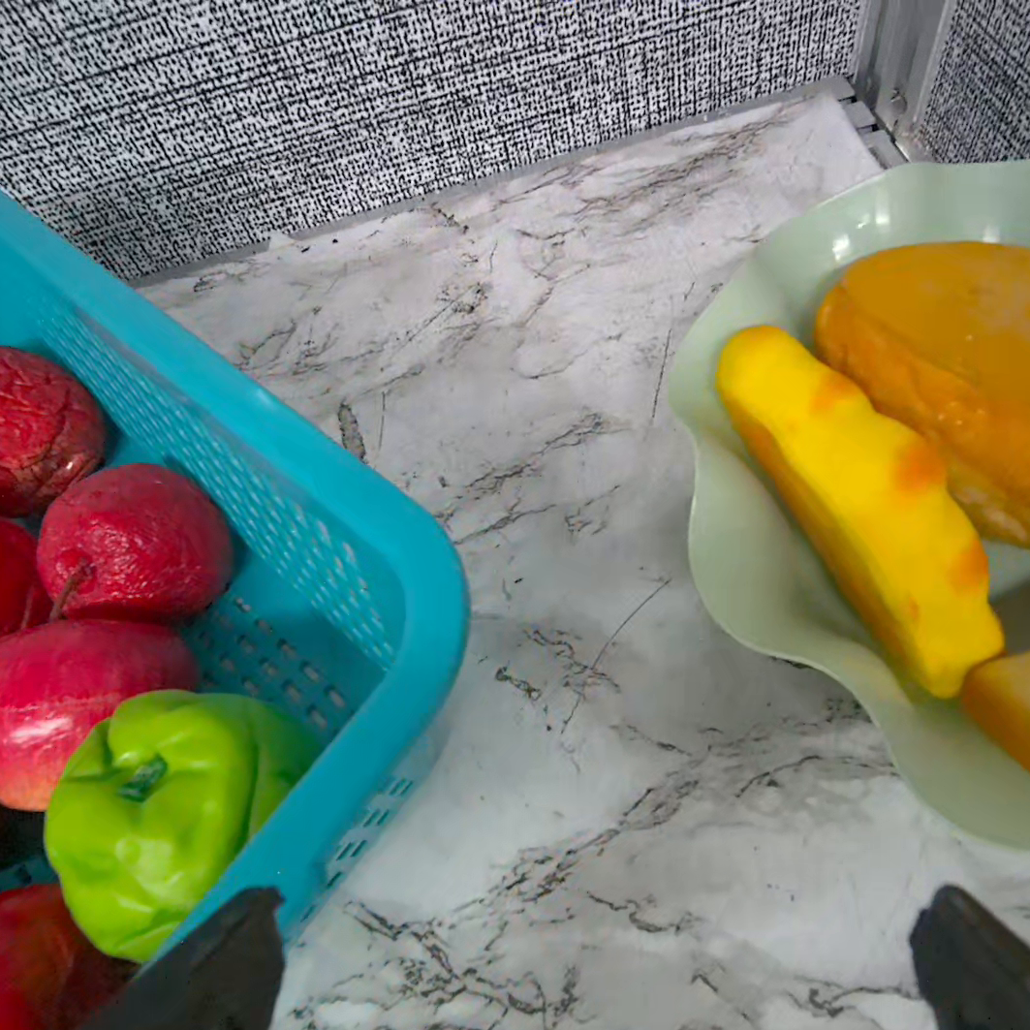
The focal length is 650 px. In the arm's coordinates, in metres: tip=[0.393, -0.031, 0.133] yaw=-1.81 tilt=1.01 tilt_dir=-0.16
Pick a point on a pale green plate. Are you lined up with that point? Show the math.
Pale green plate: pixel (740, 603)
Spot straight below the gripper: (656, 969)
Gap right in the picture ≈ 0.031 m
Gap up in the picture ≈ 0.086 m
Picture right, in the arm's axes = (cos(yaw), sin(yaw)) = (cos(-1.81), sin(-1.81)) = (-0.237, -0.972)
Picture up, in the arm's axes = (-sin(yaw), cos(yaw)) = (0.972, -0.237)
Move = gap right × picture right + gap up × picture up = 0.031 × (-0.237, -0.972) + 0.086 × (0.972, -0.237) = (0.076, -0.051) m
New position = tip + move = (0.393, -0.031) + (0.076, -0.051) = (0.469, -0.082) m
Length of the move = √(0.076² + (-0.051)²) = 0.092 m
Lined up (within 0.02 m)? 0.092 ≥ 0.02, so no
